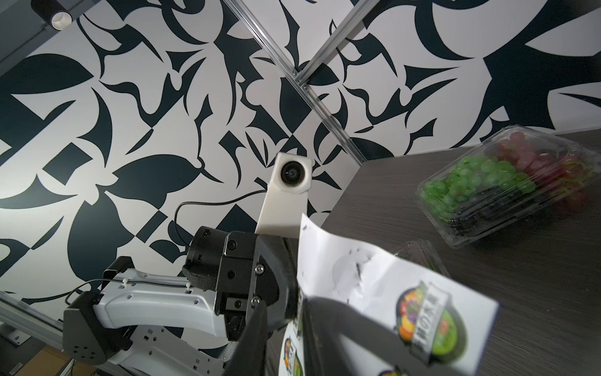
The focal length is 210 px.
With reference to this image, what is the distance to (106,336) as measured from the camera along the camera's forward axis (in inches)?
11.86

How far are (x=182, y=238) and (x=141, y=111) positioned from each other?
37.8cm

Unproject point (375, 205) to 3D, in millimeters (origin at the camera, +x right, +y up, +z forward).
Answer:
(262, -44, 641)

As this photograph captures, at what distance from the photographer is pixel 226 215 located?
722mm

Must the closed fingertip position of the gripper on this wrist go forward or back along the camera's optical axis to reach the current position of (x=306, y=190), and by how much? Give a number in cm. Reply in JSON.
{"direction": "forward", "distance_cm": 9.0}

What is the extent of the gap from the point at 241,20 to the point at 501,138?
0.79 m

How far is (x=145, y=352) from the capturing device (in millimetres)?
341

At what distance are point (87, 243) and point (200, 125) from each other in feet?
1.45

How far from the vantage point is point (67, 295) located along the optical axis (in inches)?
22.33

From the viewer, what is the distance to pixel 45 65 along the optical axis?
1.777 feet

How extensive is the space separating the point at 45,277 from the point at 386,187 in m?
0.98

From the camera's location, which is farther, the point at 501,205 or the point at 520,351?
the point at 501,205

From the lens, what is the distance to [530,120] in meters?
0.43

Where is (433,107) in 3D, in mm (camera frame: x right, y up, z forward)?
(372, 199, 542)

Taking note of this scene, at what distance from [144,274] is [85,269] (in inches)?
17.34

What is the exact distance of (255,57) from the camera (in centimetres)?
74.5

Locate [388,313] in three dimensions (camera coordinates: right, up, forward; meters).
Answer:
(0.033, -0.038, 0.069)

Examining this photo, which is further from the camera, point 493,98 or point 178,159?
point 178,159

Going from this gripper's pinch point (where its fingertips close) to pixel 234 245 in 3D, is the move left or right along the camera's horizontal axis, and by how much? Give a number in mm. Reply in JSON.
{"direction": "left", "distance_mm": 46}

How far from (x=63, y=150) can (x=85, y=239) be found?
230 millimetres

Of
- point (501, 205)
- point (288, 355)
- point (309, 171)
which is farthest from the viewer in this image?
point (501, 205)

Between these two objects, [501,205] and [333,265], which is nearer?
[333,265]

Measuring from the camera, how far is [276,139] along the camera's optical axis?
783 millimetres

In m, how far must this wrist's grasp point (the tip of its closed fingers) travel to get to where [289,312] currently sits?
0.01

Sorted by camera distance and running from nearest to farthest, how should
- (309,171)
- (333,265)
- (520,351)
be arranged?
(333,265) < (309,171) < (520,351)

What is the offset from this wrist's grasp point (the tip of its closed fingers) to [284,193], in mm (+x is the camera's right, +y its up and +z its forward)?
(-5, 48, 94)

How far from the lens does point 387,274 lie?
7.2 centimetres
